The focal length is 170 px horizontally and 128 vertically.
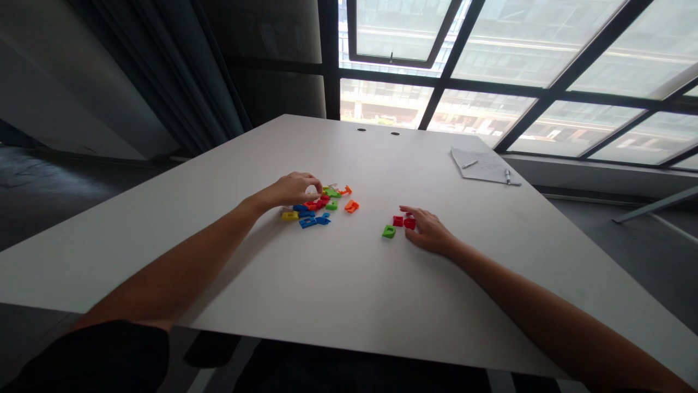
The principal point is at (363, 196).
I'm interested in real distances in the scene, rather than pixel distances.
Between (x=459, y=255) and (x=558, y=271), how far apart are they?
0.899 feet

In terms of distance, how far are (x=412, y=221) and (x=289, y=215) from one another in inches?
12.16

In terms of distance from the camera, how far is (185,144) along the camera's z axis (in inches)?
65.81

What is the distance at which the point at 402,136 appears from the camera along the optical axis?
40.03 inches

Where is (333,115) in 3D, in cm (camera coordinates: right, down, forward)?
(-26.2, -94.8, 151.2)

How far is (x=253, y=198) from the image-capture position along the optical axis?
0.305 meters

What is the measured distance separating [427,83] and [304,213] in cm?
152.8

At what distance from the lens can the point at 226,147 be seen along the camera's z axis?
2.194 ft

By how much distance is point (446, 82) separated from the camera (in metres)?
1.222

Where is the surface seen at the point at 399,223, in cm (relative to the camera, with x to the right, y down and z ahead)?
(9.0, 9.1, 42.6)

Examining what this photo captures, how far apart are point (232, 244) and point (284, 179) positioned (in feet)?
0.595

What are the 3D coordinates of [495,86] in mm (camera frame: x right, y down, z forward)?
(961, -1061, 1234)

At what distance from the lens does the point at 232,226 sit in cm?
28.6

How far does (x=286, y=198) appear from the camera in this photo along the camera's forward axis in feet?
1.096

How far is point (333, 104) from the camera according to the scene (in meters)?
1.446

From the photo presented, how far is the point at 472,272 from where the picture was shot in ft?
1.036

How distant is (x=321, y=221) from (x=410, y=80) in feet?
4.743
